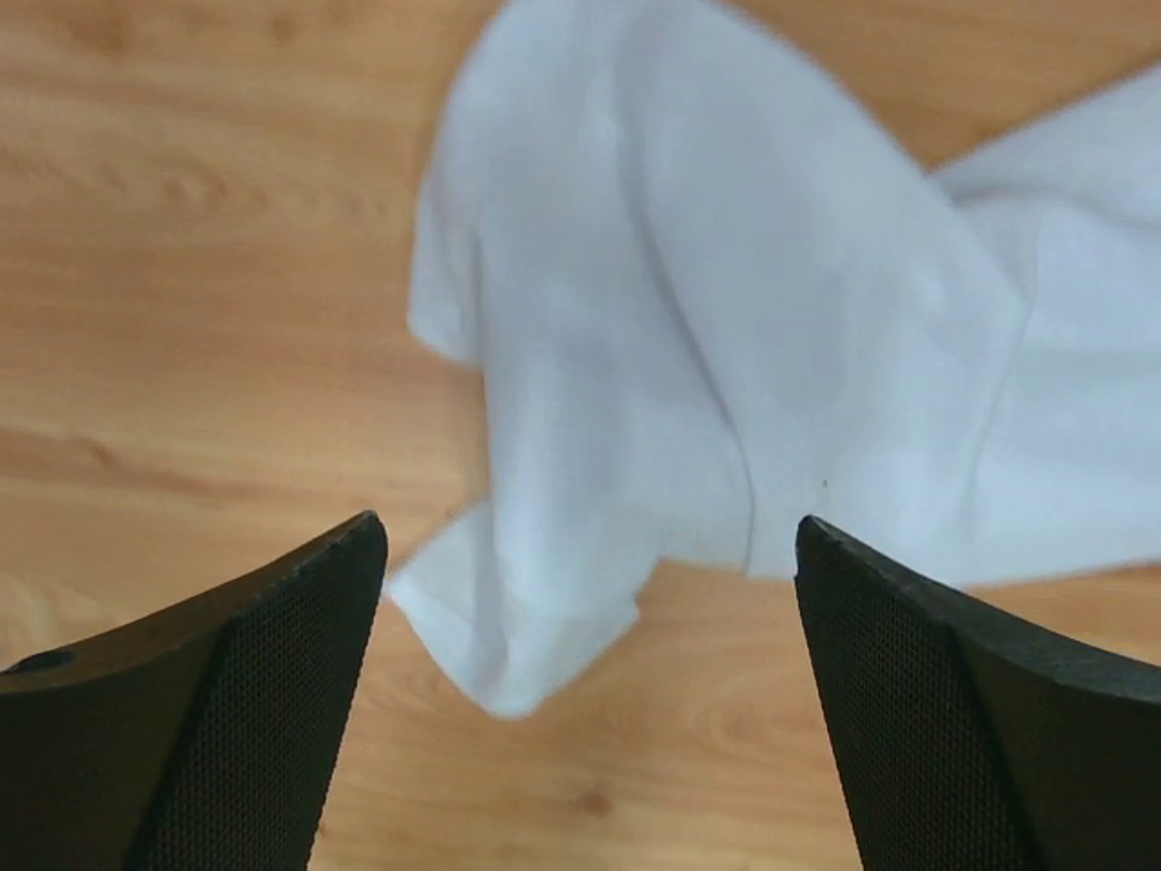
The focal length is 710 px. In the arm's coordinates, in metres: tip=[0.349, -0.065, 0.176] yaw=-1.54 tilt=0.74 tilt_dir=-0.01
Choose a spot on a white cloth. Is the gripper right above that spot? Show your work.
White cloth: pixel (739, 325)
Spot straight below the gripper: (578, 451)
Error right in the image ~ 0.061 m
Error up in the image ~ 0.049 m
Image right, in the arm's axes = (cos(yaw), sin(yaw)) = (cos(-1.54), sin(-1.54)) = (0.031, -1.000)
Image up, in the arm's axes = (-sin(yaw), cos(yaw)) = (1.000, 0.031)
Move = error right * image right + error up * image up = 0.061 * (0.031, -1.000) + 0.049 * (1.000, 0.031) = (0.051, -0.059) m
New position = tip + move = (0.349, -0.065) + (0.051, -0.059) = (0.400, -0.124) m
Length of the move = sqrt(0.051**2 + (-0.059)**2) = 0.078 m
Lined up (within 0.02 m)? 0.078 >= 0.02, so no
